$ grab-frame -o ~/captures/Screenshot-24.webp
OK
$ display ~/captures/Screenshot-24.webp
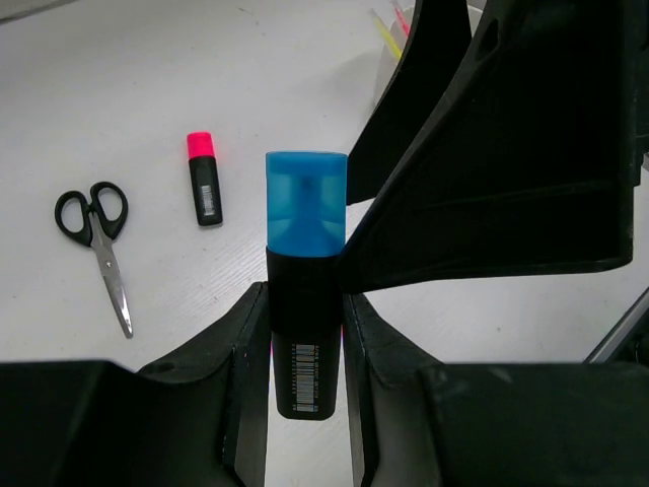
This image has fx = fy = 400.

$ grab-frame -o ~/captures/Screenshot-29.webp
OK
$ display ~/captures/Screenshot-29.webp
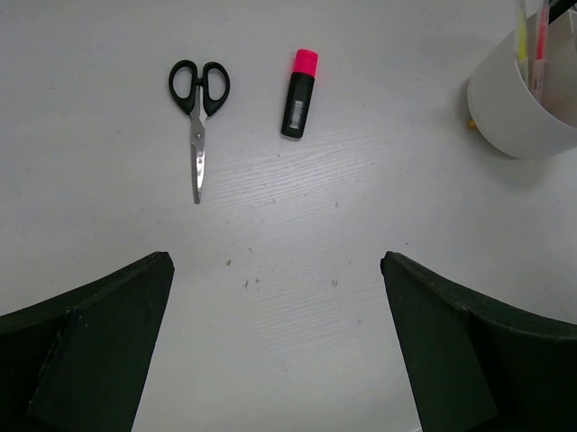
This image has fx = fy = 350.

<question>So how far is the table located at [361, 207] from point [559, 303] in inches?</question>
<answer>10.2 inches</answer>
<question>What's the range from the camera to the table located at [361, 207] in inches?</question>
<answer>15.1 inches</answer>
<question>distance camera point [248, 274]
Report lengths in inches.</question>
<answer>13.6 inches</answer>
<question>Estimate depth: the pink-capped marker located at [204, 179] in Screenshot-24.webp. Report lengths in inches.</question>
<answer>15.5 inches</answer>
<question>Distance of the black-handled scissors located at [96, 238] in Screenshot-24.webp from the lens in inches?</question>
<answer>14.4 inches</answer>
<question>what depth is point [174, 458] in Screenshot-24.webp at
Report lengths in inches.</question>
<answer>2.1 inches</answer>
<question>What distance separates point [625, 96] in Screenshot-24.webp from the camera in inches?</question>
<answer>3.3 inches</answer>
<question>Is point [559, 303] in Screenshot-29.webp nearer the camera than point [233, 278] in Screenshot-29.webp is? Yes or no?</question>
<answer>No</answer>
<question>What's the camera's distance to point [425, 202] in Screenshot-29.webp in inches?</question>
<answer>15.7 inches</answer>
